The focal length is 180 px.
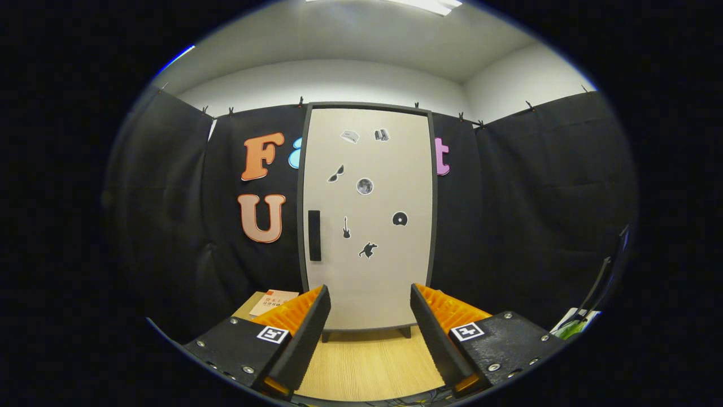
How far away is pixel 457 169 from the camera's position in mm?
1117

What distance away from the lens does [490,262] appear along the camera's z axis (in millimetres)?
1042

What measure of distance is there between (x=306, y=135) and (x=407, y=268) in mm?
528

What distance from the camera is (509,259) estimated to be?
90.5cm

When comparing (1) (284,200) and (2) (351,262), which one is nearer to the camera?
(2) (351,262)

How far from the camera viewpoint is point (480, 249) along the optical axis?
3.747ft

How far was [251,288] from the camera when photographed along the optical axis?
100.2cm

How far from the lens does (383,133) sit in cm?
49.0

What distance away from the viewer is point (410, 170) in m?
0.50

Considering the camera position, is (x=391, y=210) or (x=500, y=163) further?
(x=500, y=163)

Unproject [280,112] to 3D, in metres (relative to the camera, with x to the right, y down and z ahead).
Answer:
(-0.558, -0.730, 0.947)

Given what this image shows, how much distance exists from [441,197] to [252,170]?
1.19 m

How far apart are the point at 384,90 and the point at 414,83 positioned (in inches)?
16.37

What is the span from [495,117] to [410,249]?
1.80 metres

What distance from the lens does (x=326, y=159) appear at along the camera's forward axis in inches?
18.59

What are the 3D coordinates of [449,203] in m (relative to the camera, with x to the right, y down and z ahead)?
(0.538, -0.057, 1.109)
